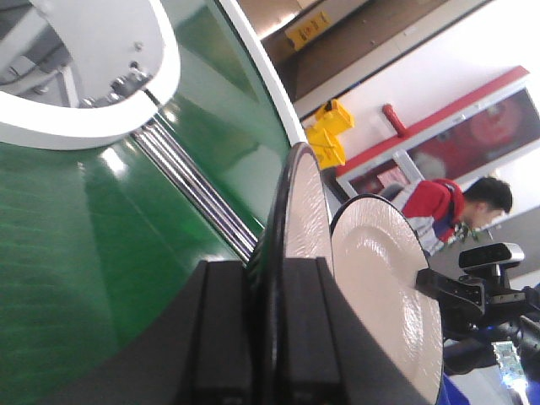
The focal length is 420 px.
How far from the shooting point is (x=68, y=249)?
44.5 cm

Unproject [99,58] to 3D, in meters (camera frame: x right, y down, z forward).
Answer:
(-0.326, -0.256, 0.843)

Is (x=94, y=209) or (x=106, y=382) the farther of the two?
(x=94, y=209)

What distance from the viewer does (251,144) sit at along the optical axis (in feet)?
3.283

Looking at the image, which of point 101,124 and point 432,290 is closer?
point 432,290

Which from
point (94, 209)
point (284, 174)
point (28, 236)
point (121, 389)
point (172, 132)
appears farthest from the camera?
point (172, 132)

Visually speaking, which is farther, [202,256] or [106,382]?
[202,256]

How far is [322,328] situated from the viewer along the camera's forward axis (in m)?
0.084

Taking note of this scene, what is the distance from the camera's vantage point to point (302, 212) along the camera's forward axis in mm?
203

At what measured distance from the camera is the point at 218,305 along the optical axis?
0.094 metres

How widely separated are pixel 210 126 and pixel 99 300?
0.492 metres

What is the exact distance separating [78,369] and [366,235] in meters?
0.300

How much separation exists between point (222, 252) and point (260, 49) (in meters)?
0.814

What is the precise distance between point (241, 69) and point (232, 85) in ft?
0.461

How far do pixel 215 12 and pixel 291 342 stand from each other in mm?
1282

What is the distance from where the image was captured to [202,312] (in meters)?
0.090

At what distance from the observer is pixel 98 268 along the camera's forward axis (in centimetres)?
46.3

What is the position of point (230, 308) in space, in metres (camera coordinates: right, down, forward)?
(-0.007, 0.028, 0.093)

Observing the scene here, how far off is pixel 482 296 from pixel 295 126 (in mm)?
831

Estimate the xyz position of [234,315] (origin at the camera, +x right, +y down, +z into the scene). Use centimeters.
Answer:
(-0.6, 2.8, 9.1)

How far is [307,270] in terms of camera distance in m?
0.108

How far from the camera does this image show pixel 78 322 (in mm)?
415

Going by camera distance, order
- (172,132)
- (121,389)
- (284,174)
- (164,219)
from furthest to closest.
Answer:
(172,132) → (164,219) → (284,174) → (121,389)
